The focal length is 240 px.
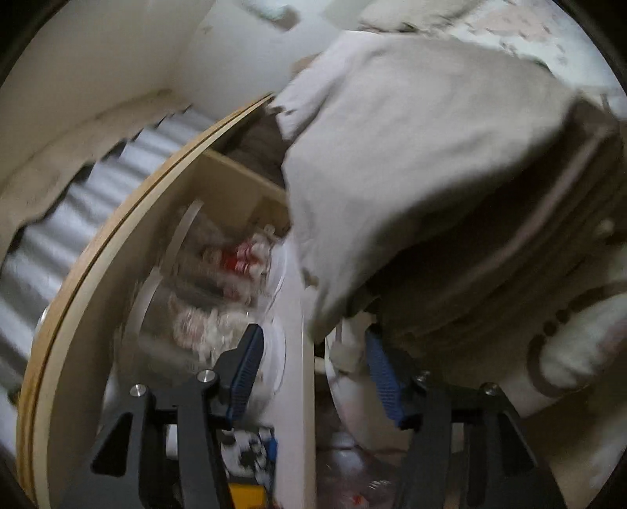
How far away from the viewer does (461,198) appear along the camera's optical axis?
8.4 centimetres

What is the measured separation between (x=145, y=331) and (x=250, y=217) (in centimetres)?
33.9

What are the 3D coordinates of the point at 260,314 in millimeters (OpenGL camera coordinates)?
(-85, -82, -397)

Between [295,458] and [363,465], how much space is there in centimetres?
12.7

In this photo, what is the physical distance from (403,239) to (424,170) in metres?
0.034

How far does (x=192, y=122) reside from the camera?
3.328 feet

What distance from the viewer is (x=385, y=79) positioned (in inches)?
5.99

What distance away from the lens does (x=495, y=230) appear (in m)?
0.088

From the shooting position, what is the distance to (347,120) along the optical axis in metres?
0.166

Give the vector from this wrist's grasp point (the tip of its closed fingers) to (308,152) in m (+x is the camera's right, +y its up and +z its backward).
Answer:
(-0.002, 0.128, -0.049)

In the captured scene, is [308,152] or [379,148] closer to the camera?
[379,148]

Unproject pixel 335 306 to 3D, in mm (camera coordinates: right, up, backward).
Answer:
(12, -19, -116)

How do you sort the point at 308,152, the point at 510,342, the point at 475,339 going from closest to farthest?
the point at 510,342, the point at 475,339, the point at 308,152

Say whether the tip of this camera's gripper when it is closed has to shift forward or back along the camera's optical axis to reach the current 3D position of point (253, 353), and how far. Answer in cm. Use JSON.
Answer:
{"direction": "back", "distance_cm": 3.4}

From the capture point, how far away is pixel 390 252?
0.100 meters

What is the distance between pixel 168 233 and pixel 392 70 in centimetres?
39.3

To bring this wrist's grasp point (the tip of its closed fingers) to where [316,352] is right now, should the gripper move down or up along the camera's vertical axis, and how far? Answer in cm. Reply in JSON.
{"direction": "down", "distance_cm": 8.3}

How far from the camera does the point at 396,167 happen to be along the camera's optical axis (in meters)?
0.106

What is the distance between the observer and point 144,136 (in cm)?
73.5

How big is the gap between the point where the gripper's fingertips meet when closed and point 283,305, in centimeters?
27.4

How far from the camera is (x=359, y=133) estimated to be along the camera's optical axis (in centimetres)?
14.4

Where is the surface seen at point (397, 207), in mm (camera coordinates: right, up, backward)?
(36, 25, -92)

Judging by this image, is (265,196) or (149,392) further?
(265,196)

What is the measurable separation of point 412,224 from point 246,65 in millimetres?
1483

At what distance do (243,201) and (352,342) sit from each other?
14.67 inches

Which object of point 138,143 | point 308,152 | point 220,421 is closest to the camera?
point 220,421

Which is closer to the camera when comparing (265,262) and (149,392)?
(149,392)
